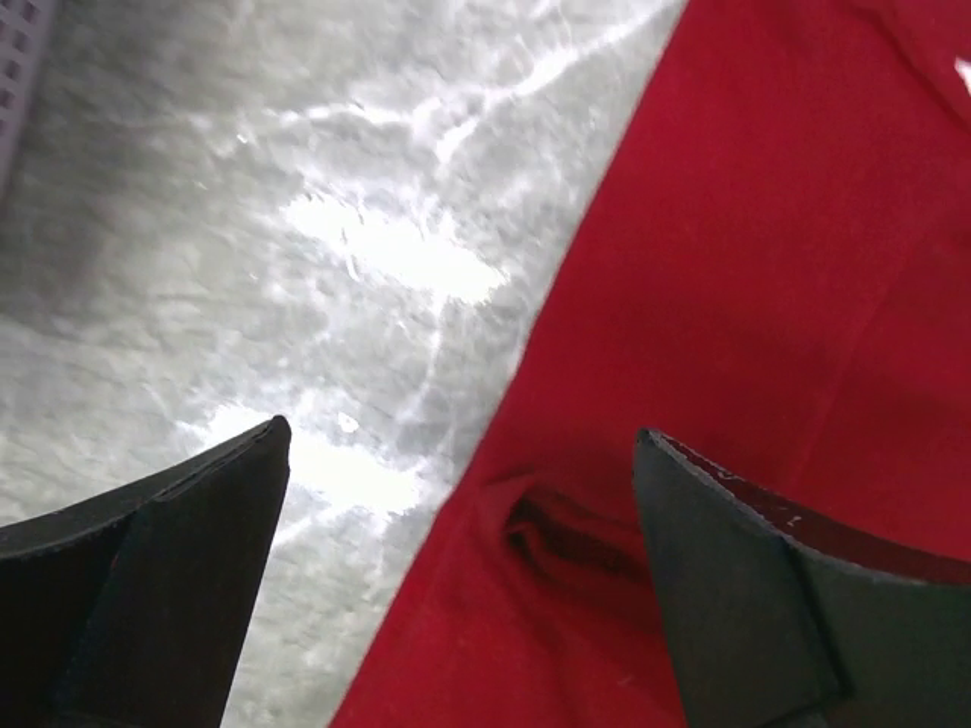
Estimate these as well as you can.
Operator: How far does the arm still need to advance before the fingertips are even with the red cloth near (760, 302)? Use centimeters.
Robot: 8.0 cm
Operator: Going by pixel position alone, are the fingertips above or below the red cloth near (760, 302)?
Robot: Below
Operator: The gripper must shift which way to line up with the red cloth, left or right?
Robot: Right
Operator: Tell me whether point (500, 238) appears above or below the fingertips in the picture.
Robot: Above
